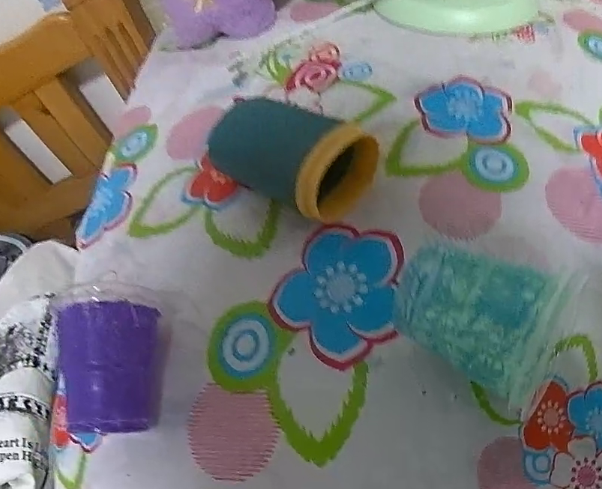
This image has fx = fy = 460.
How far into the scene is the surface at [417, 180], counting from the camera, in cm? A rough figure will do.
31 centimeters.

Need the closer of the surface at [16, 377] and the surface at [379, 277] to the camera.
The surface at [379, 277].

Judge whether the surface at [426, 380] lies more than 50 centimeters away from the camera. (yes/no)
No.

How far is the surface at [91, 342] from where the picture was taken, in cm? A rough figure will do.
24 centimeters.

From where this photo was taken, how far away is the surface at [218, 382], in cm? A rough figure will do.
27 centimeters.

depth from camera for the surface at [93, 135]
Give it in cm. A rough figure will do.
66 centimeters.

distance the surface at [218, 382] and the surface at [93, 135]
Give it in cm. A rough figure will do.
55 centimeters.

